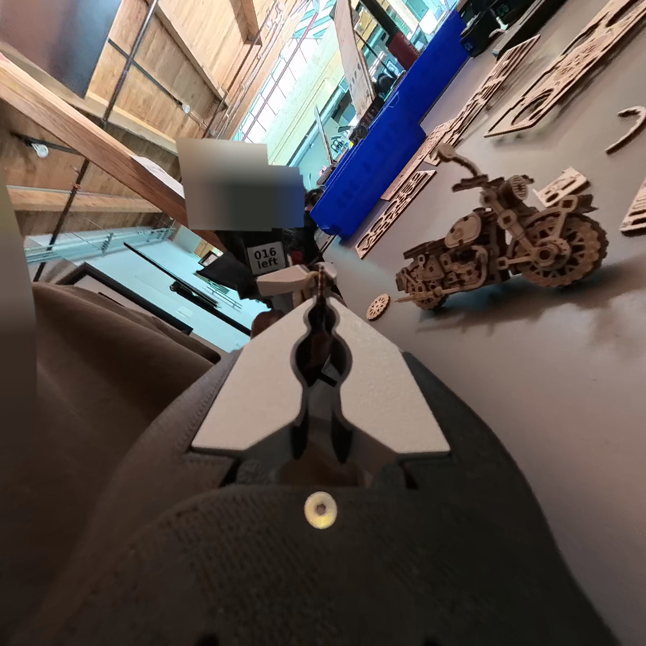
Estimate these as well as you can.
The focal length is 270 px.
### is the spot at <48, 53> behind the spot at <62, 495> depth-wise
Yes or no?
yes

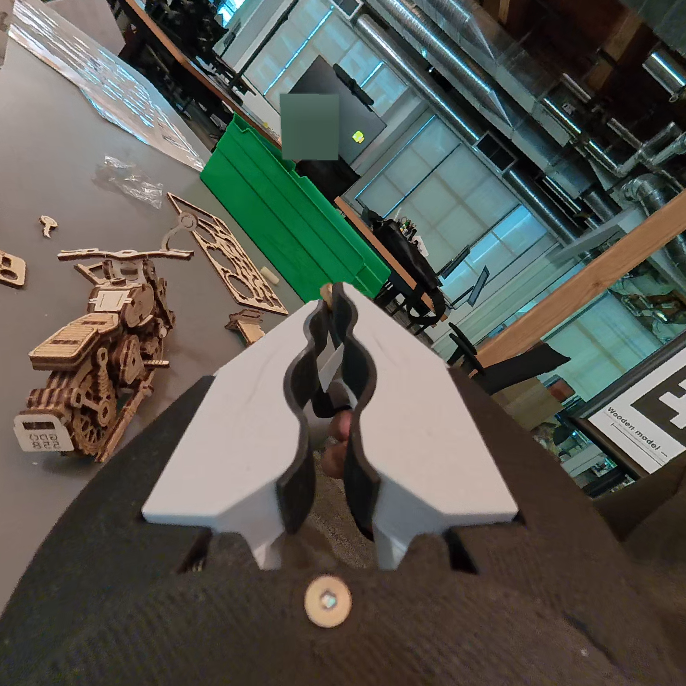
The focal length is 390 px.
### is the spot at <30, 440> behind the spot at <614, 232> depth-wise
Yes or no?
no

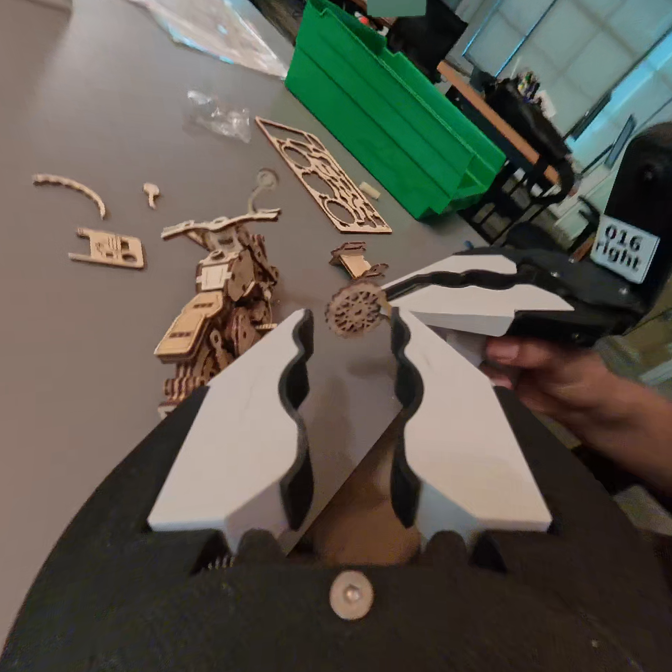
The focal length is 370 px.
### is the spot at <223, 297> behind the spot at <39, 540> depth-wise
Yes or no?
yes

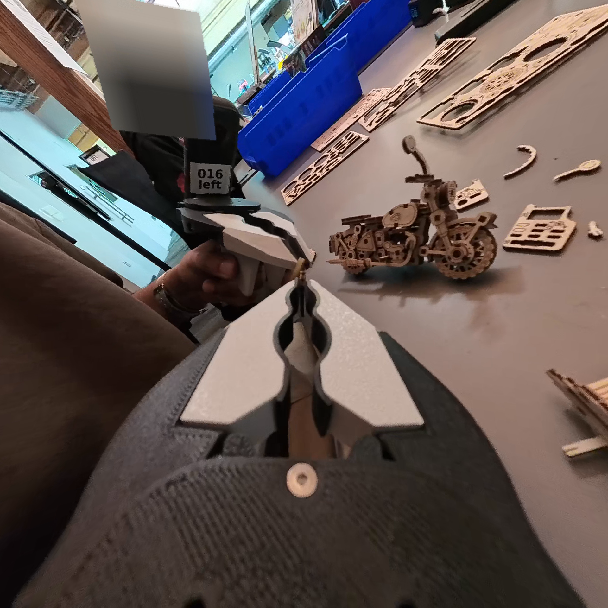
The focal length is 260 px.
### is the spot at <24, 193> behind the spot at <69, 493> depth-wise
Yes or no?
yes

